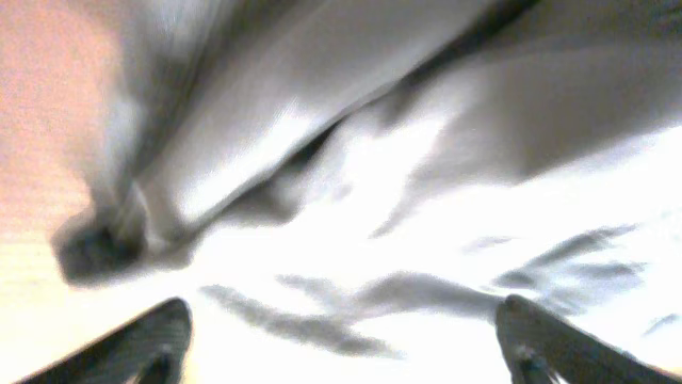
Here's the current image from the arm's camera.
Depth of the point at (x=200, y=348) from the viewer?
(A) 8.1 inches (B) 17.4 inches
A
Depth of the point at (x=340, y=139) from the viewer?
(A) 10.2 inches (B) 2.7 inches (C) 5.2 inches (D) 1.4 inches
C
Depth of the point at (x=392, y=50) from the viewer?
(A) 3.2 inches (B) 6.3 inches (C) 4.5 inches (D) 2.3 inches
C
